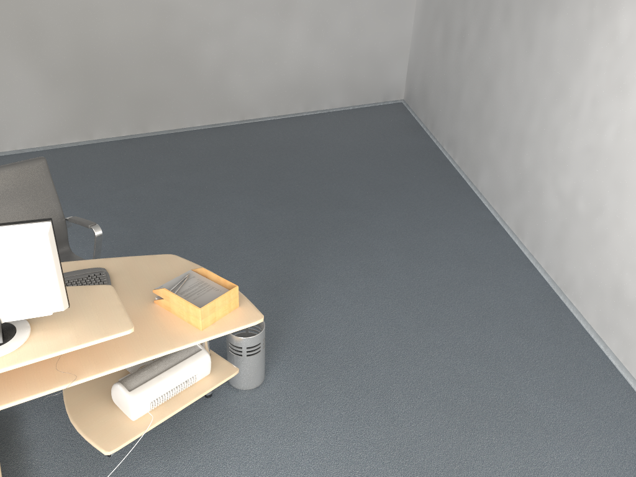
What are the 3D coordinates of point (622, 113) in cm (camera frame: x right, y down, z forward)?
(185, -76, 335)

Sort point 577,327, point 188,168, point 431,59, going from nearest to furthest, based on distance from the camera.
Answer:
point 577,327, point 188,168, point 431,59

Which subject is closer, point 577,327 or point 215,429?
point 215,429

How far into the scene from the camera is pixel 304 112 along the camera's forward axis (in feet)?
24.6

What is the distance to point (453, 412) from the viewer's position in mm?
2976

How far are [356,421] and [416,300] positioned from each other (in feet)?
3.96

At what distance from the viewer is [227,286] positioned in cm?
247

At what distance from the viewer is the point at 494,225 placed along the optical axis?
4.94m

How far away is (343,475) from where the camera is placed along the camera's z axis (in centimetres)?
259

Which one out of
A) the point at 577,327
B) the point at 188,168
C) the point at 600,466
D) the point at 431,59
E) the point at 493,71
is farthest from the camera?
the point at 431,59

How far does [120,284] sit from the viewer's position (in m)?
2.58

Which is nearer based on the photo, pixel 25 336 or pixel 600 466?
pixel 25 336

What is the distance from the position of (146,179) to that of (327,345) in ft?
9.57

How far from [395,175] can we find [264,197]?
59.0 inches

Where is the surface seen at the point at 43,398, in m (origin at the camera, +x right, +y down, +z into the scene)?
(-1.45, 0.84, 2.91)

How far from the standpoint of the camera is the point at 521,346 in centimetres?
349

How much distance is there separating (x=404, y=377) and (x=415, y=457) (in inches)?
21.6

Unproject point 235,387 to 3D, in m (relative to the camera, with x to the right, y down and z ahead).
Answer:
(-0.45, 0.82, 3.04)

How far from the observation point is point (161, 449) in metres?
2.67

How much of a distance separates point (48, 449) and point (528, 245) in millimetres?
3678

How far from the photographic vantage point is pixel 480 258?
4411mm

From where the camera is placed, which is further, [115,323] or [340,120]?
[340,120]

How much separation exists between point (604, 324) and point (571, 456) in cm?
109
